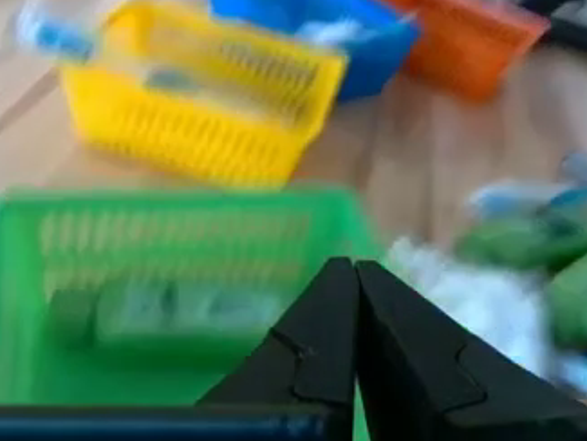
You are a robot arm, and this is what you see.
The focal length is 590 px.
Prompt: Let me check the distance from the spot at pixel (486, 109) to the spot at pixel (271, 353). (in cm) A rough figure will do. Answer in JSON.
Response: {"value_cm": 49}

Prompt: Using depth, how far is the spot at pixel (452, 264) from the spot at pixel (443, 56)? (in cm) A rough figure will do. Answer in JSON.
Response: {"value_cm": 26}

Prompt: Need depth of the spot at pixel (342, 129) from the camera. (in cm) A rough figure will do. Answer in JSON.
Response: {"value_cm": 44}

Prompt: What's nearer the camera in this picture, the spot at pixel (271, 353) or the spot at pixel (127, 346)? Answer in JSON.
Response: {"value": "spot at pixel (271, 353)"}

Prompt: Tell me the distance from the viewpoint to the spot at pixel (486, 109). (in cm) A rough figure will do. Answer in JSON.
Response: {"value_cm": 52}

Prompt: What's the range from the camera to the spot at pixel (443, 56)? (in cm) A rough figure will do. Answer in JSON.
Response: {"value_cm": 51}

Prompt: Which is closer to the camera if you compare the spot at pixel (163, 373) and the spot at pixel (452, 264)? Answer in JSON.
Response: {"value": "spot at pixel (163, 373)"}

